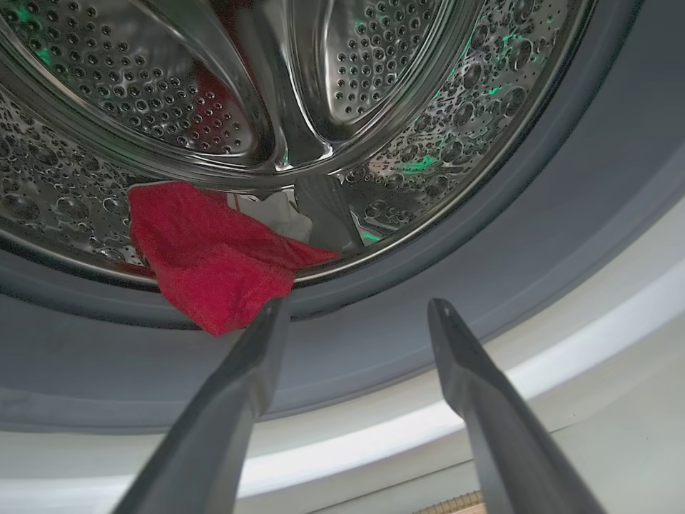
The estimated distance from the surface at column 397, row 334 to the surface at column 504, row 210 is 8.0 centimeters.
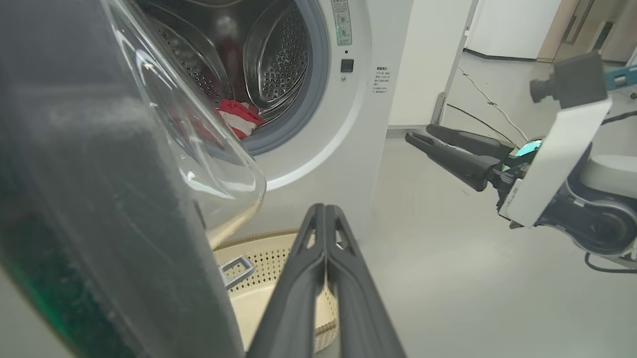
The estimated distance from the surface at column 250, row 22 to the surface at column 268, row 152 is 38.3 centimeters.
